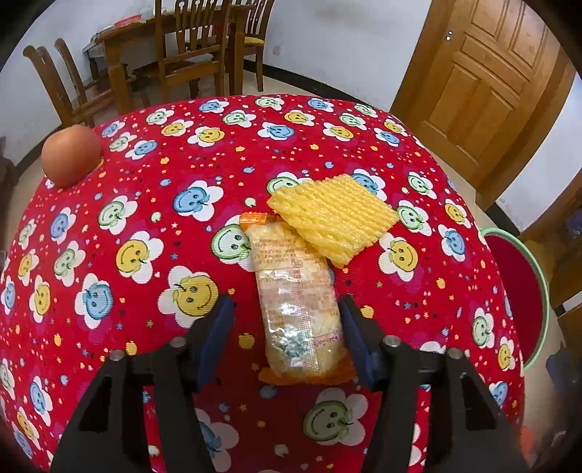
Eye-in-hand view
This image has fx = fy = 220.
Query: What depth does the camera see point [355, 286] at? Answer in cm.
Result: 13
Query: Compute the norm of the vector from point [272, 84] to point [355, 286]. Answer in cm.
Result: 199
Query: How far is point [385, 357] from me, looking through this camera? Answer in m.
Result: 0.07
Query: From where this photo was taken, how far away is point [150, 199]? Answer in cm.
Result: 15
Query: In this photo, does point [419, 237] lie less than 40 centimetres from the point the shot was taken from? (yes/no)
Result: Yes.
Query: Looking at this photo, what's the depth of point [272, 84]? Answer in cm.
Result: 157
